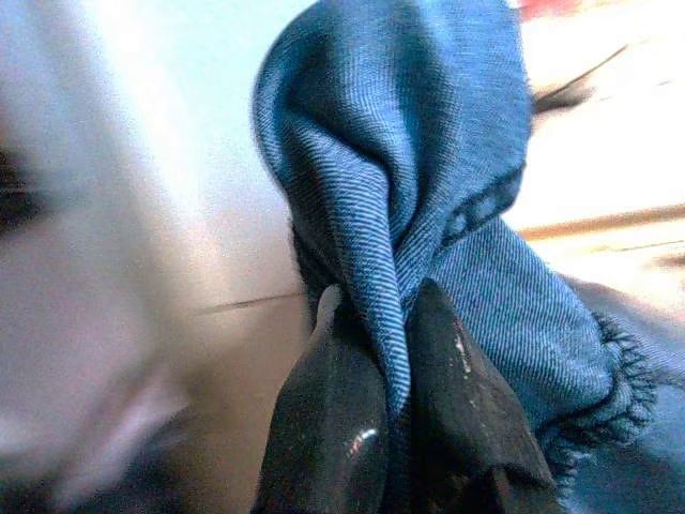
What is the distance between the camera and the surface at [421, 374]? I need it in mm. Roughly 65 millimetres
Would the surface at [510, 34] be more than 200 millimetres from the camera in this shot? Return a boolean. False
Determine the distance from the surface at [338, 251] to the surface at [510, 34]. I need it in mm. Roughly 62 millimetres
